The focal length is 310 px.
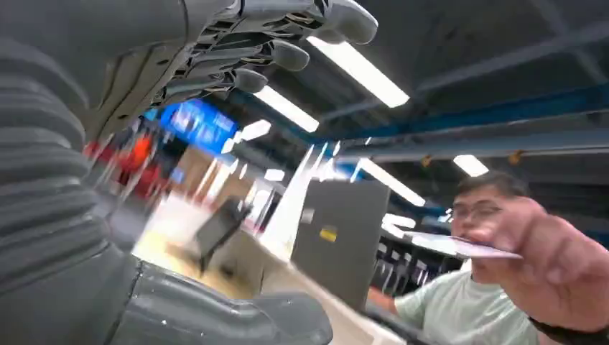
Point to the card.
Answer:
[459, 246]

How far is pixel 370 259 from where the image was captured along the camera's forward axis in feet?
2.065

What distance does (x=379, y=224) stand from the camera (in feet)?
2.099
